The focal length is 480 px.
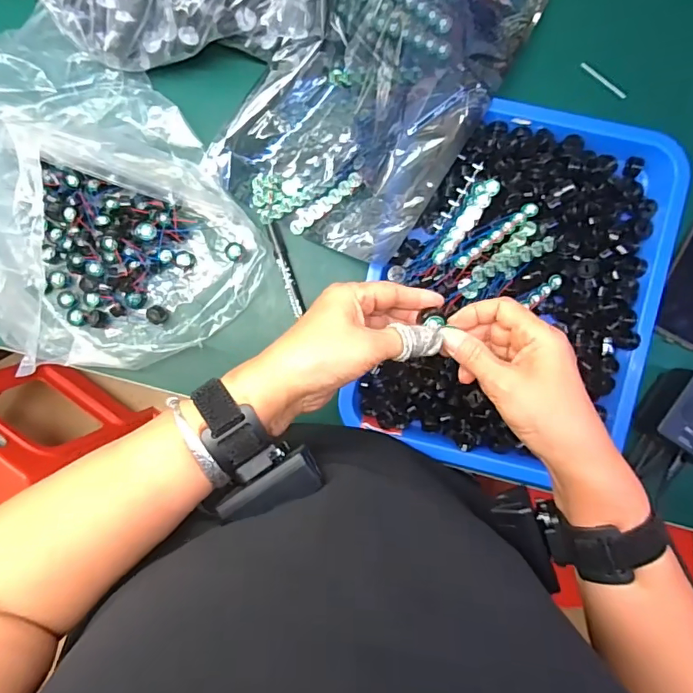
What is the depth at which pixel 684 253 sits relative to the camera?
551mm

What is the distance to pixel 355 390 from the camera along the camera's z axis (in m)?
0.53

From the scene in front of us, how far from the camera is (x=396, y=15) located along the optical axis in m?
0.49

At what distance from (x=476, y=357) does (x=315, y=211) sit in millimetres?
276

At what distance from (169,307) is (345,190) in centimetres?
24.0

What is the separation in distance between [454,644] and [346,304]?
0.20 m

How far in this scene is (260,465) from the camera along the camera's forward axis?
31.5 centimetres

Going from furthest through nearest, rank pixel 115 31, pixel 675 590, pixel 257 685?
pixel 115 31 > pixel 675 590 > pixel 257 685

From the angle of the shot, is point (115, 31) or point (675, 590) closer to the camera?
point (675, 590)

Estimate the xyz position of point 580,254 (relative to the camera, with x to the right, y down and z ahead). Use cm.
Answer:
(24.2, -9.7, 52.1)

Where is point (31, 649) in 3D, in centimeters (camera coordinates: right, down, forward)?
(-14.9, 14.2, 22.3)

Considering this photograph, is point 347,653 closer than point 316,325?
Yes

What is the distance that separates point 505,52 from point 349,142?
186 mm

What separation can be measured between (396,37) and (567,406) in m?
0.41

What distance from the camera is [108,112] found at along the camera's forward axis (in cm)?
52.5

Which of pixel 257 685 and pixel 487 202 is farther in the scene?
pixel 487 202

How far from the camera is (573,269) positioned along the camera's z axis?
1.733ft

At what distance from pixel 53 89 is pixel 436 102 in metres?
0.42

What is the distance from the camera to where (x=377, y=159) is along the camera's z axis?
0.52 meters

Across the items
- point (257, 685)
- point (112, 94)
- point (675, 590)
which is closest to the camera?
point (257, 685)

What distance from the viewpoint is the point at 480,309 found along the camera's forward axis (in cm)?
36.9

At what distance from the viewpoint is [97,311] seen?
1.753ft

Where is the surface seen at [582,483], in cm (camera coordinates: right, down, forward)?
(14.7, 8.5, 32.0)
